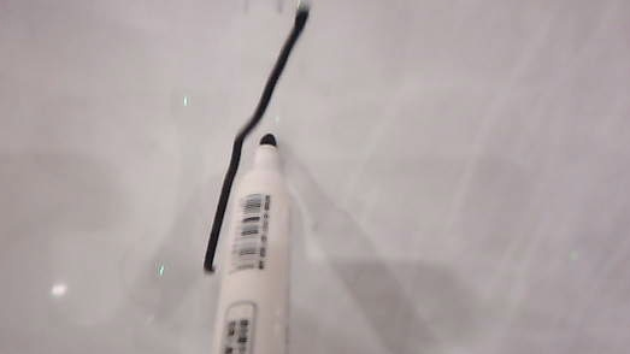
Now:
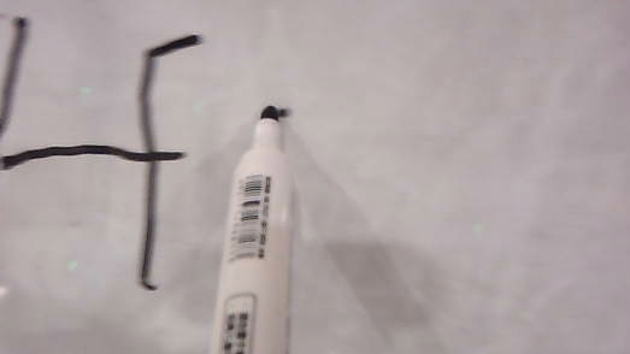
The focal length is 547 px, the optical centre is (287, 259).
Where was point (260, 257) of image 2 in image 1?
moved
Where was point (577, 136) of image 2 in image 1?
out of view
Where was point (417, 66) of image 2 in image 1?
out of view
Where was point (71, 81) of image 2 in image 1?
[356, 72]
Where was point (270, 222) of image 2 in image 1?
moved
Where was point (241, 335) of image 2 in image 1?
moved
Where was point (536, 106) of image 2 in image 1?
out of view
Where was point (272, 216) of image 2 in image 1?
moved
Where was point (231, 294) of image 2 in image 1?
moved
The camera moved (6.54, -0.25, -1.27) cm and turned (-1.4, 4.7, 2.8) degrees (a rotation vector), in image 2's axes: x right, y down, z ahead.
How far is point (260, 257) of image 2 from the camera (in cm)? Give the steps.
In image 1: it moved, so can't triangulate
Depth by eye ≈ 11.1 cm
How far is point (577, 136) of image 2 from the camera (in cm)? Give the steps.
In image 1: out of view, so can't triangulate
Depth by eye ≈ 13.2 cm
